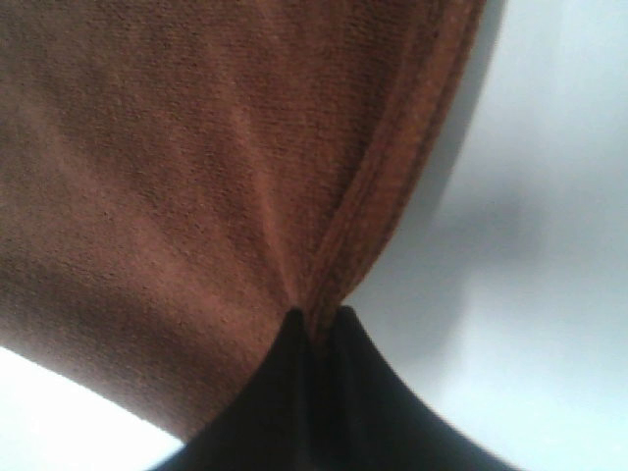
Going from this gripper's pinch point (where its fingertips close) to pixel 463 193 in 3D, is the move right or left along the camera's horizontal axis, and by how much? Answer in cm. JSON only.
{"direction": "right", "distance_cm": 3.8}

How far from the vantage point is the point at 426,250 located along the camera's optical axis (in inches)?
5.30

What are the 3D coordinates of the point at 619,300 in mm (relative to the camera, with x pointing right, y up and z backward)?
(72, -19, -117)

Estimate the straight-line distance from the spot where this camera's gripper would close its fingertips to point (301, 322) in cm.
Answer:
1.6

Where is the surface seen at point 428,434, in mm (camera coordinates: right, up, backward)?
(16, -30, -69)

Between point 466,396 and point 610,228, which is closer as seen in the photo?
point 610,228

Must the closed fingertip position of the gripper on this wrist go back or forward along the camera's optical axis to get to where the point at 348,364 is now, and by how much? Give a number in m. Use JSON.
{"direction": "back", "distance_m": 0.031}

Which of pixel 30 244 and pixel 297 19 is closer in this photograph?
pixel 297 19

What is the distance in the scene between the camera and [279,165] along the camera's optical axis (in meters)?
0.136

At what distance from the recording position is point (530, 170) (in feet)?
0.380

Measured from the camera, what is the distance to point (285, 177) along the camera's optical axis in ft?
0.443

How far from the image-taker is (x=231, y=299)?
14.9 centimetres

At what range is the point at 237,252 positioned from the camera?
0.478ft

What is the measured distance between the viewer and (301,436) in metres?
0.070

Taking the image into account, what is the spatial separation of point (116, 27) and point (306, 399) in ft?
0.401

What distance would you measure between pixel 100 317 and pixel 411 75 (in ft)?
0.404

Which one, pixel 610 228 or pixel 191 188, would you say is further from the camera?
pixel 191 188

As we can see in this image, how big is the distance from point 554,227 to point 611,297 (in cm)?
2.1

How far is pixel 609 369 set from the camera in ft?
0.404

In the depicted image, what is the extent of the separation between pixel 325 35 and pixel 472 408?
0.114m

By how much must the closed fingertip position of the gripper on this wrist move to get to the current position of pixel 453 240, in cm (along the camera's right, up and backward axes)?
(3.7, 2.5, -1.0)

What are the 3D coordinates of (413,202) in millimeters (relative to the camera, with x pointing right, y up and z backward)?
(27, 4, -132)

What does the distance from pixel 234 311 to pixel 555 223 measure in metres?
0.092

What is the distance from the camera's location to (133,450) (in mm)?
229

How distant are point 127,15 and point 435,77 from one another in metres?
0.092
